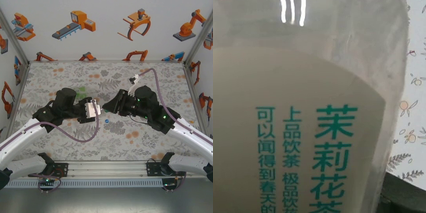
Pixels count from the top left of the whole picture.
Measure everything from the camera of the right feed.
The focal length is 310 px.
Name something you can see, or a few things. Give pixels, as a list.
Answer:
- clear bottle (270, 111)

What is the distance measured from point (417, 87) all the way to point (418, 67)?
2.1 cm

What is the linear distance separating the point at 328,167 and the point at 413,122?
0.281m

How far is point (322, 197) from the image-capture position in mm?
66

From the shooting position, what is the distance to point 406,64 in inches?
13.04

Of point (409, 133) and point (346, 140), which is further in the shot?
point (409, 133)

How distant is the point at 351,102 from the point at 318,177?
0.68 inches

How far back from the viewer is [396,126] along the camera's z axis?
1.087 feet

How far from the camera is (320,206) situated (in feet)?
0.219

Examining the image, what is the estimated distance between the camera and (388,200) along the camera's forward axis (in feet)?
0.252

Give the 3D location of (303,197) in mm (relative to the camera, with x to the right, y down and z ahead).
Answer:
(-4, 19, 65)

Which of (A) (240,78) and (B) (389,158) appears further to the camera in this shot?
(B) (389,158)

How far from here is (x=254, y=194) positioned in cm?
6.4

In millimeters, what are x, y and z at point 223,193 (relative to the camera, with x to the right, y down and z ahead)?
(-21, 19, 64)

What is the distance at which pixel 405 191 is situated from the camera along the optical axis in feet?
0.286

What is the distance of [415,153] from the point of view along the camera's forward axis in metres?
0.325
